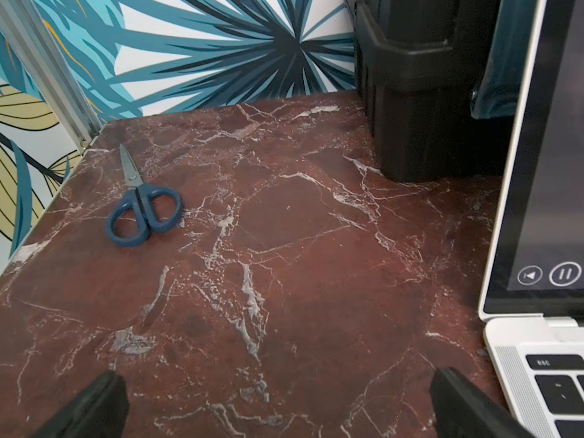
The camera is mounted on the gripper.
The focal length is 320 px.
### How far back from the lens is the point at (574,176)?
5.9 in

### What depth would a depth sensor at the camera report for the point at (97,427)?
3.2 in

### is the point at (412,254) more distant from the lens than the point at (120,11)
Return a boolean.
False

### Give the depth of the point at (501,284) relative to the camera.
7.1 in

